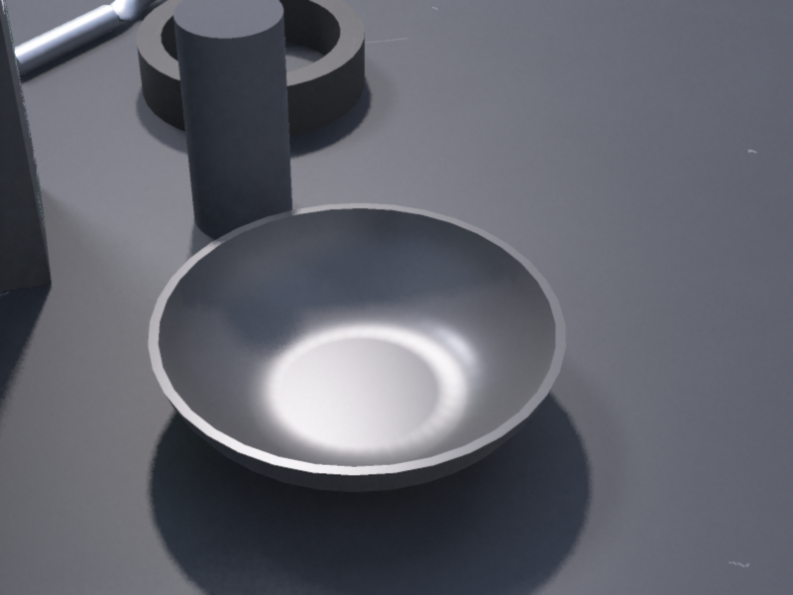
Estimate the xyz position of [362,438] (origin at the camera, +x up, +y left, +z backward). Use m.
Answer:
(-0.043, 0.010, -0.412)

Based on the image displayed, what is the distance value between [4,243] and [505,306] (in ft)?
0.563

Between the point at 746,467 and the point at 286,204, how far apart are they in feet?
0.630

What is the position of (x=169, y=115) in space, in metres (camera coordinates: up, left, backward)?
(0.075, 0.094, -0.555)

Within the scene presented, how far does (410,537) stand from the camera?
0.387 metres

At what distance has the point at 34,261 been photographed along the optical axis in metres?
0.466

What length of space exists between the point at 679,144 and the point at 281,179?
0.561 feet

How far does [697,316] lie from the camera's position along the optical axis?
465 millimetres

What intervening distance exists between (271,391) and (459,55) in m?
0.236

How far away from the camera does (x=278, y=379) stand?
0.432 metres

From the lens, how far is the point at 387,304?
457mm

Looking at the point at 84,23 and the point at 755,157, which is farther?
the point at 84,23

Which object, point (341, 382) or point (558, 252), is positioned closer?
point (341, 382)

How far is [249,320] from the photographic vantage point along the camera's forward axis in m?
0.445

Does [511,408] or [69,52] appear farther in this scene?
[69,52]

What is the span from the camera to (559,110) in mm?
570

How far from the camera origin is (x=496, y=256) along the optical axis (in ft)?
1.456
